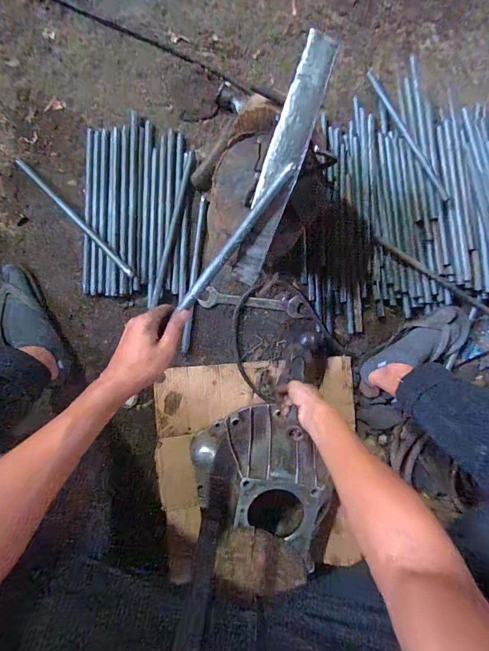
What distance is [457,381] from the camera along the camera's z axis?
2.674ft

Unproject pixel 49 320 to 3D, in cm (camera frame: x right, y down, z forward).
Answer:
(-39.9, -1.1, 73.8)

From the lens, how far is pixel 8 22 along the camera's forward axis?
720mm

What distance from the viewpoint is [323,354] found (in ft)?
2.576

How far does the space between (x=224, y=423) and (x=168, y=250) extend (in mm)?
389

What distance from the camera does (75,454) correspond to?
13.79 inches

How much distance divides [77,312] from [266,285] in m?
0.399

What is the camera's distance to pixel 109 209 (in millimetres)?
730

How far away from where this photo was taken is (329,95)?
78.0cm

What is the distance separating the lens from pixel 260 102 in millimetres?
614

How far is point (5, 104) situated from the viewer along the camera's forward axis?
0.722 meters

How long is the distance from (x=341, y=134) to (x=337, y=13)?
281mm

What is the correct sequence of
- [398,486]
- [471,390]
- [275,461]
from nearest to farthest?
[398,486]
[275,461]
[471,390]

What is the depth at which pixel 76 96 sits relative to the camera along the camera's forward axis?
0.732 meters

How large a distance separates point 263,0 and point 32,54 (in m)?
0.495

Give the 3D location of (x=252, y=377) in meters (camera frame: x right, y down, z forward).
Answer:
(0.019, 0.118, 0.786)

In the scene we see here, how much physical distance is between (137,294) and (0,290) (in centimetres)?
25.1

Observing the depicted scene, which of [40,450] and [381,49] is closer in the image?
[40,450]

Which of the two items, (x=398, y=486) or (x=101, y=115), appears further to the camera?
(x=101, y=115)

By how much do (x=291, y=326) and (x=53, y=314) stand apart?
50.2 cm

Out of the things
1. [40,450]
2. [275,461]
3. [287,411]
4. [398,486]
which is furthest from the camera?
[275,461]

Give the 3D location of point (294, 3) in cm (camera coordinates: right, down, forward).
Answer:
(11.1, -70.2, 75.3)

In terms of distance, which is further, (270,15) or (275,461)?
(270,15)
